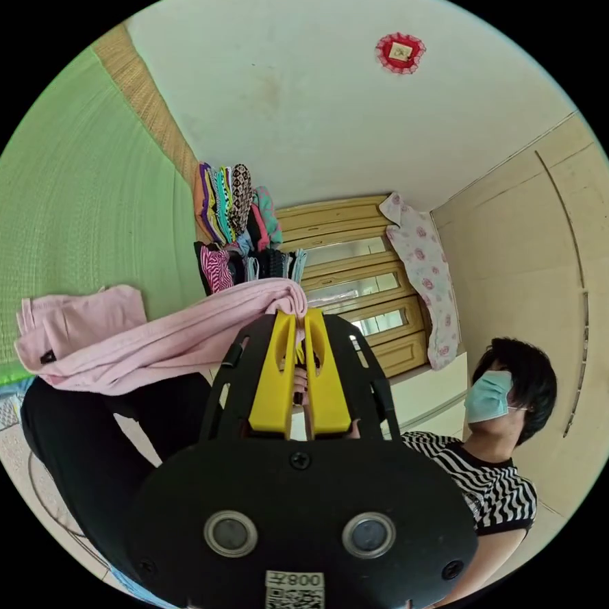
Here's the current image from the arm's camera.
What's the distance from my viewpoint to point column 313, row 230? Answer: 63.7in.
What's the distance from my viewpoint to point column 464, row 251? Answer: 77.5in.
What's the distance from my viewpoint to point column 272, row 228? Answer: 47.6in.
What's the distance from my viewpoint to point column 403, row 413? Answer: 62.3in.
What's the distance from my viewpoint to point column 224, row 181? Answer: 32.5in.
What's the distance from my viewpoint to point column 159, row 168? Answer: 18.0in.
